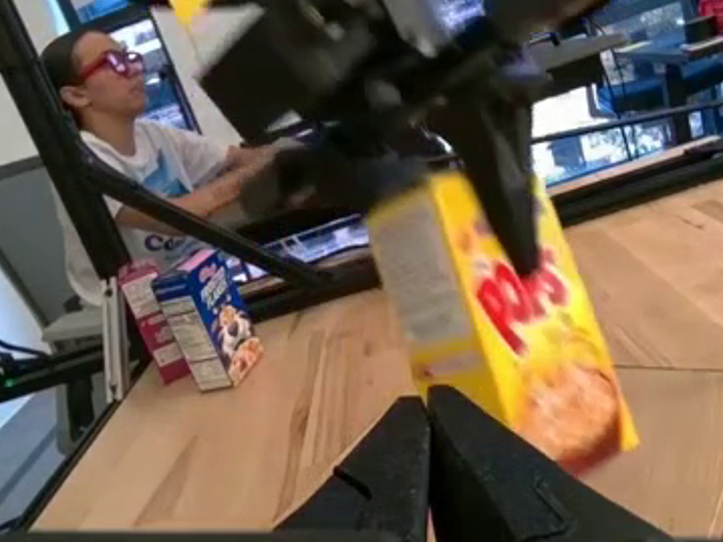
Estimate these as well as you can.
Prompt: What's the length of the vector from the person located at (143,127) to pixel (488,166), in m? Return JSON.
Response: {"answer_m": 1.460}

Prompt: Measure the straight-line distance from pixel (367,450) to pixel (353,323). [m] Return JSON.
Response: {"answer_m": 0.617}

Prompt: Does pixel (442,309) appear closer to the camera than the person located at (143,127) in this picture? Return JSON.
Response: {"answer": true}

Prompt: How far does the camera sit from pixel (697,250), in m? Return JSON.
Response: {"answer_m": 0.580}

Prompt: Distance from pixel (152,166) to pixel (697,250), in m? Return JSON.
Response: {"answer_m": 1.323}

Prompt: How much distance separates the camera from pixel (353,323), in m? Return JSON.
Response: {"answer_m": 0.694}

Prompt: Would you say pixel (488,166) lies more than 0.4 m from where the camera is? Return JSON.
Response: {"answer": false}

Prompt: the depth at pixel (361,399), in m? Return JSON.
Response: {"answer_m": 0.529}

